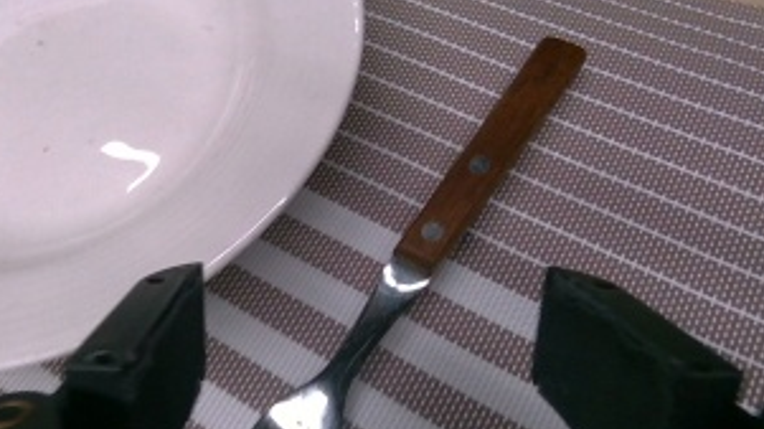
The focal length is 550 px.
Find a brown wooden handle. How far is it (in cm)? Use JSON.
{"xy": [453, 206], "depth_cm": 16.5}
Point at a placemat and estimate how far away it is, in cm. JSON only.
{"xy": [678, 189], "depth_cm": 17.1}
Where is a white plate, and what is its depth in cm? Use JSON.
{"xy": [62, 112], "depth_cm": 19.8}
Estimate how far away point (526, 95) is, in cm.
17.8
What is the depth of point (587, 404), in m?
0.09
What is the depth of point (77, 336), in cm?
13.3
